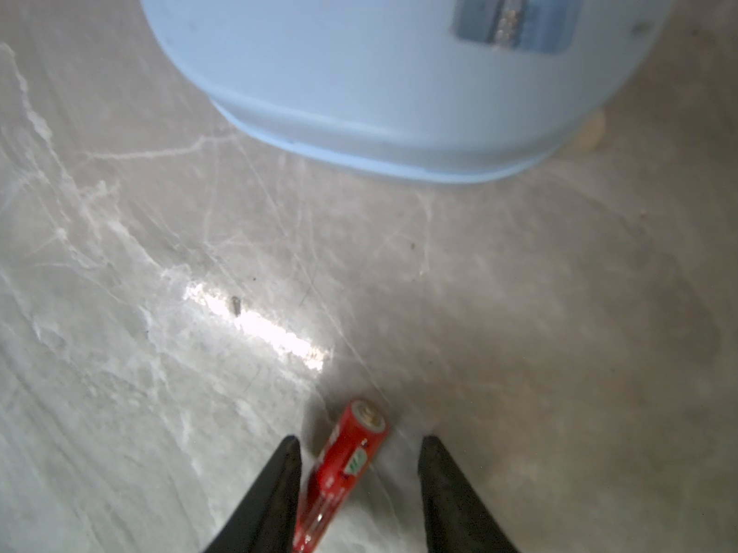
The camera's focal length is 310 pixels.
1. Is it correct to say that the red battery located at (348,475) sits nearer to the camera than the light-blue alarm clock located at (395,86)?
[A] yes [B] no
B
2. A robot ignoring depth compares the image sizes of the red battery located at (348,475) and the light-blue alarm clock located at (395,86). Would it overestimate or underestimate the true size of the red battery located at (348,475) relative to the light-blue alarm clock located at (395,86)?
[A] underestimate [B] overestimate
A
3. Suppose the wrist-camera picture is spun 180 degrees. Of the light-blue alarm clock located at (395,86) or the red battery located at (348,475), which ends up closer to the image's top?
[A] the red battery [B] the light-blue alarm clock
A
